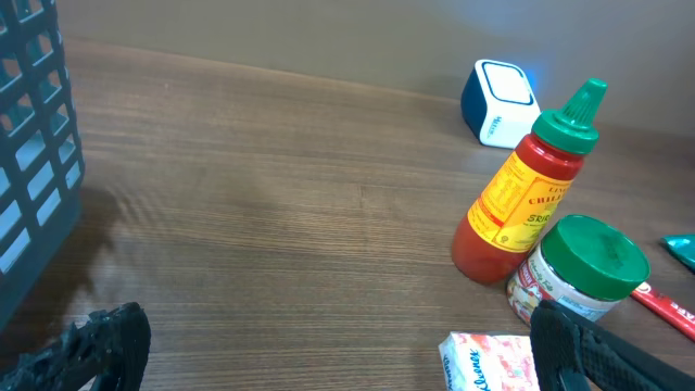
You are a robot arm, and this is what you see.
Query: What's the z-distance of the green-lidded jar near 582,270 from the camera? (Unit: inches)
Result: around 9.5 in
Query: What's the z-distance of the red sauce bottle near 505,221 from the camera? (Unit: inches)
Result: around 10.8 in
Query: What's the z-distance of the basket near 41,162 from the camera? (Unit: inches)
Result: around 8.4 in
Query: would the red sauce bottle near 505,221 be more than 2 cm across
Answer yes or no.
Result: yes
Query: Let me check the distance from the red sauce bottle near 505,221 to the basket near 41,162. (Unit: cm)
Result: around 31.9 cm
